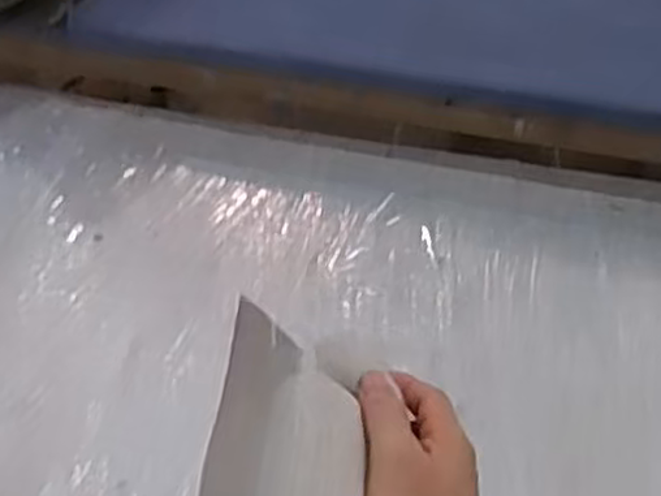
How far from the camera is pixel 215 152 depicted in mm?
1386

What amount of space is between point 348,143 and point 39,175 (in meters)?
0.456

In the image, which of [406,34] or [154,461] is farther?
[406,34]

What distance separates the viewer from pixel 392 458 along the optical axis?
49.5 cm

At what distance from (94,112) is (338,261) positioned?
0.526 meters

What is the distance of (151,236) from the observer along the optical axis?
125.1 centimetres

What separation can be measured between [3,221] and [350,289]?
488 millimetres

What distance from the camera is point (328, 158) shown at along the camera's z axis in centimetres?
138.3

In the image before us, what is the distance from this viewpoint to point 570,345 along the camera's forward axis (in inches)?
43.26

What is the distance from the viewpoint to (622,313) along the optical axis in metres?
1.128

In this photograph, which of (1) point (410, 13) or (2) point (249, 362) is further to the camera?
(1) point (410, 13)

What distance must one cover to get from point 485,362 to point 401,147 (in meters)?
0.441

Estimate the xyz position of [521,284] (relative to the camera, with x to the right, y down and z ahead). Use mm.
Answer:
(251, 47, 1172)

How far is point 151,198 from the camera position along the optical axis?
1.302 meters

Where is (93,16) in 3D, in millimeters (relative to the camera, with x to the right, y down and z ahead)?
(-364, -360, 1410)

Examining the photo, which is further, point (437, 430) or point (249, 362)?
point (249, 362)

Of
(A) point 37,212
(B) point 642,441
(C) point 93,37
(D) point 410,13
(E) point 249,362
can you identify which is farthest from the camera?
(D) point 410,13

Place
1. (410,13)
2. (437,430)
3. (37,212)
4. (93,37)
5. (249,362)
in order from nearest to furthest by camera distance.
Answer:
1. (437,430)
2. (249,362)
3. (37,212)
4. (93,37)
5. (410,13)

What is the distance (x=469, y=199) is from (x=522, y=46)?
0.532m

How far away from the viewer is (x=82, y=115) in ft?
4.806

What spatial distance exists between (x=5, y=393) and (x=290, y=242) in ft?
1.280

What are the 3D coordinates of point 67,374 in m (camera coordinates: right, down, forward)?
(-0.302, 0.144, 1.092)

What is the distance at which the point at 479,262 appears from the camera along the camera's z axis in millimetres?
1195
